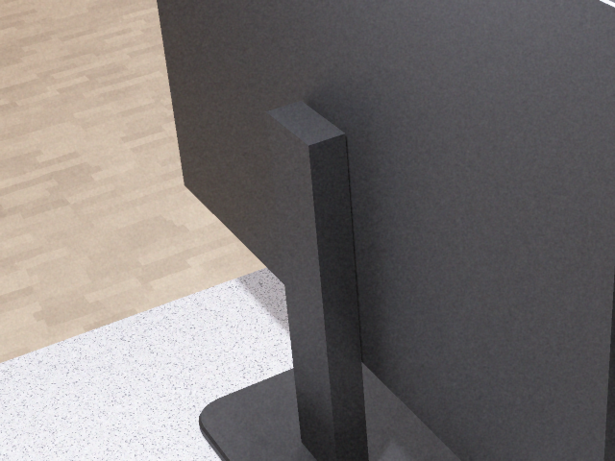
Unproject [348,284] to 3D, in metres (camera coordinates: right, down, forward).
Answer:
(0.026, 0.035, 0.827)

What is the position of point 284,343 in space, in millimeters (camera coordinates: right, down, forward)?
(-19, 93, 1067)

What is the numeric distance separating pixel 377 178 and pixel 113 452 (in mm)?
344

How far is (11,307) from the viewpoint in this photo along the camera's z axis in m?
2.684

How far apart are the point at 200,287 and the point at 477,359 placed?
6.561 feet

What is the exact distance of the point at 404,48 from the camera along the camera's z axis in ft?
2.226

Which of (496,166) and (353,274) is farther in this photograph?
(353,274)

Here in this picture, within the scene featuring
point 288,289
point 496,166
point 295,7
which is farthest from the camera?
point 288,289

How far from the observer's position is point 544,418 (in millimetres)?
672

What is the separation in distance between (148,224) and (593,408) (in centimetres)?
235.3

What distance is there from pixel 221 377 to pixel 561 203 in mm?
496

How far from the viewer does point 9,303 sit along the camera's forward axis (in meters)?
2.700

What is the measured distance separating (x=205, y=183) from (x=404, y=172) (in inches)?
13.50

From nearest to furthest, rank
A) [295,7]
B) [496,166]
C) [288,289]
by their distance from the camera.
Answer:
[496,166]
[295,7]
[288,289]

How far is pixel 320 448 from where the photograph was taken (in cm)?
91.4

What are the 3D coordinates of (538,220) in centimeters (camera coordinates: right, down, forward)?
(11.0, -0.5, 61.6)

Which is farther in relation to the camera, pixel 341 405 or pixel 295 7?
pixel 341 405

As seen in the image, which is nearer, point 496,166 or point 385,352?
point 496,166

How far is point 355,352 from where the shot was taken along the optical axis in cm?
85.6

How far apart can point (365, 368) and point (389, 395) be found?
39 millimetres

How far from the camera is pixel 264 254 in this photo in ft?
3.173

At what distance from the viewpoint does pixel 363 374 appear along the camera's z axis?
100.9cm

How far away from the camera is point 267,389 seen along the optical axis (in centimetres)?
100.2
